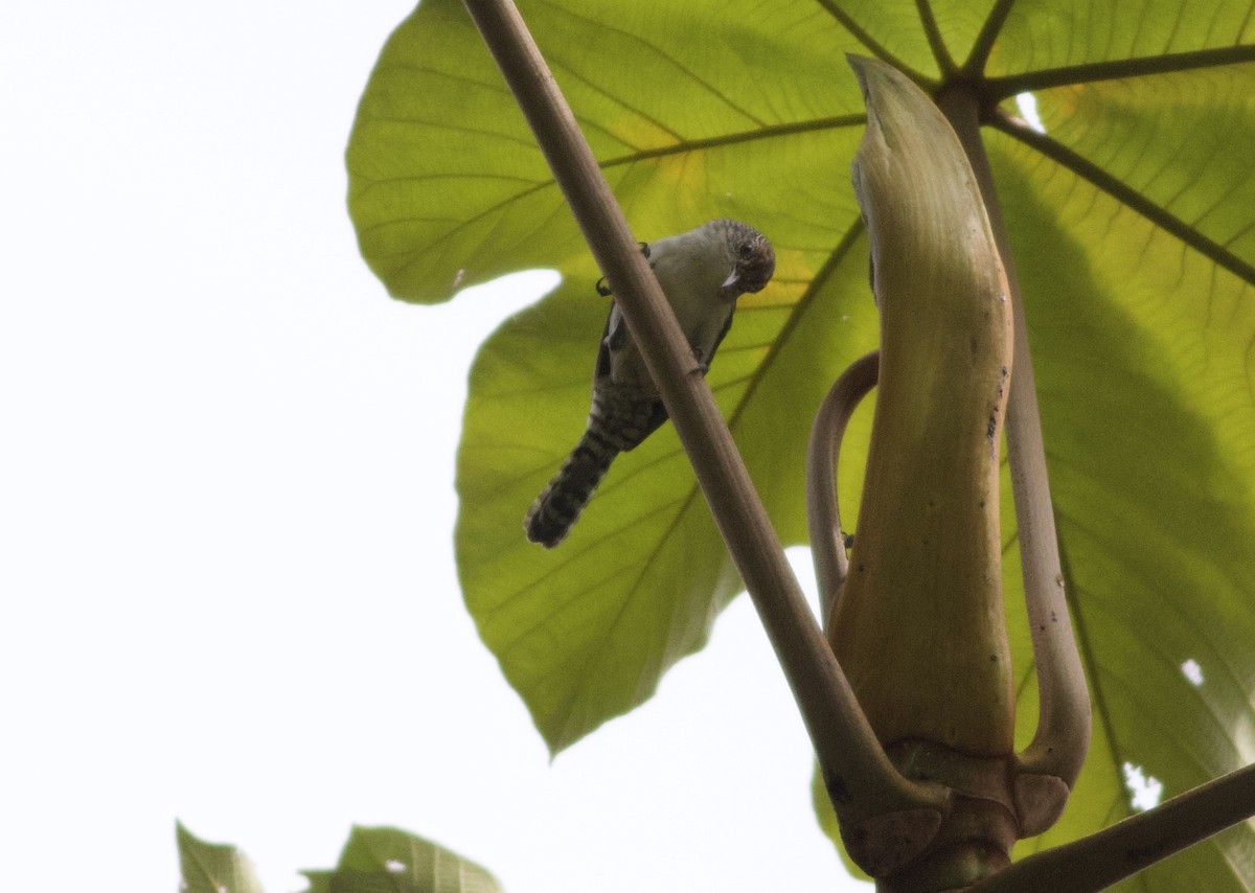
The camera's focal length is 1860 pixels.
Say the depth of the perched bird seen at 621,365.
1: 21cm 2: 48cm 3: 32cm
2

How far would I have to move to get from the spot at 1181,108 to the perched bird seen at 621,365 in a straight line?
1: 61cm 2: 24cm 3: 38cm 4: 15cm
4

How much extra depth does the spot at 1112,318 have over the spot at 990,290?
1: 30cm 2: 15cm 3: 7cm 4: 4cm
2

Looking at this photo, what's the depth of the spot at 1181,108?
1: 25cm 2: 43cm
2

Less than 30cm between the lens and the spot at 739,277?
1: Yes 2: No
2

